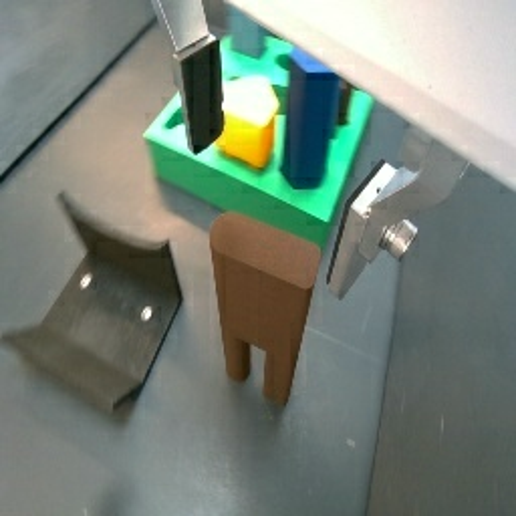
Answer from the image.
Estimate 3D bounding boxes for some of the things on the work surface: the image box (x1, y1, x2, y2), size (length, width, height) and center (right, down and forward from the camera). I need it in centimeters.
1. brown two-pronged block: [210, 212, 320, 405]; [6.1, 2.5, 15.1]; [0.2, 4.1, 23.4] cm

